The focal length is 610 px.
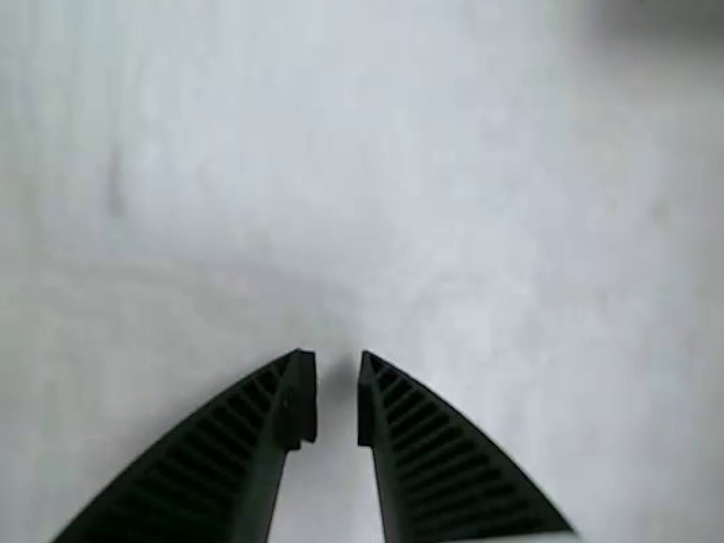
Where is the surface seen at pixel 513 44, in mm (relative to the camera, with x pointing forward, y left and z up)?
(155, -38, 57)

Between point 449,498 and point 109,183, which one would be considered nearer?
point 449,498

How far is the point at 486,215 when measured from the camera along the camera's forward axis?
0.520 ft

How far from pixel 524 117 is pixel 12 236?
0.13 meters

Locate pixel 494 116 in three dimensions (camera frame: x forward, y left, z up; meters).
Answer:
(0.157, -0.033, 0.039)

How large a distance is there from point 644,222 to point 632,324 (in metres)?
0.03

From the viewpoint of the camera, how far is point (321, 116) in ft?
0.49

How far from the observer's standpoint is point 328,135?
0.492ft

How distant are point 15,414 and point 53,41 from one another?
0.09 metres

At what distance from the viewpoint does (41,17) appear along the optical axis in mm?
143

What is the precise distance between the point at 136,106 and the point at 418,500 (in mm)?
107

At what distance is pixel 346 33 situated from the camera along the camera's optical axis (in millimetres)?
148

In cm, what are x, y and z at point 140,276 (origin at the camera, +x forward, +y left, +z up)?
(14.7, 5.3, -0.1)

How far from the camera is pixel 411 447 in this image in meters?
0.12

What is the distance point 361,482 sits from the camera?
0.16 m

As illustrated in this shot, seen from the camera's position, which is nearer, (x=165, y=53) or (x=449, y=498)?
(x=449, y=498)

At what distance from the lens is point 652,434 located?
0.550ft

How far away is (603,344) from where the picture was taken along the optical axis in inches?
6.50

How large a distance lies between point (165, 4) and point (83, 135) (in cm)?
3.6

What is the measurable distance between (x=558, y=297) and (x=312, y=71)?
3.35 inches

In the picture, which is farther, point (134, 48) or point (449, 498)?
point (134, 48)
